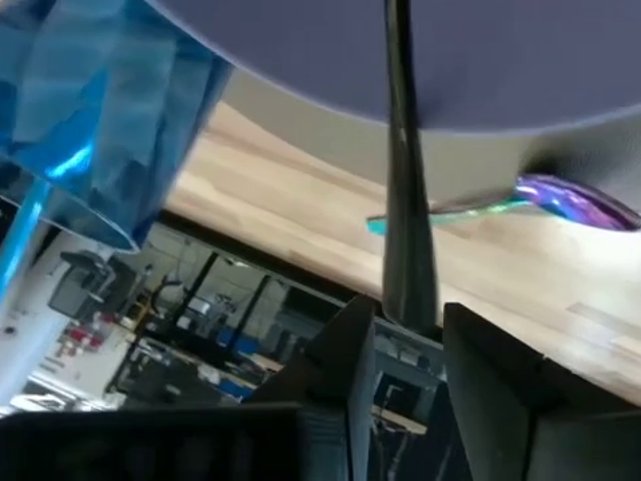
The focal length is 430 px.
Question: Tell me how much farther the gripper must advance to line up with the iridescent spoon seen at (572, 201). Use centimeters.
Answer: 9 centimetres.

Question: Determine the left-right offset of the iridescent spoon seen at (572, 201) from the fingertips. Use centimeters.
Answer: Right: 8 centimetres.

